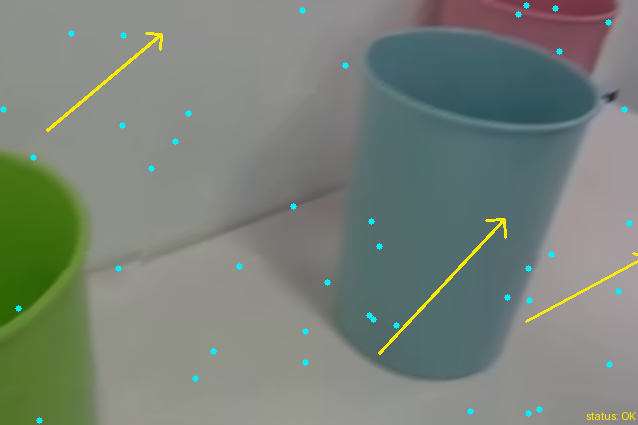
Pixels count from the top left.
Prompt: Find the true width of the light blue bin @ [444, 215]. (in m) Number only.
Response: 0.145

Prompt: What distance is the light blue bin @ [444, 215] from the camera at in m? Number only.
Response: 0.465

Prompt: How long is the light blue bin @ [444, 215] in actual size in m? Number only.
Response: 0.268

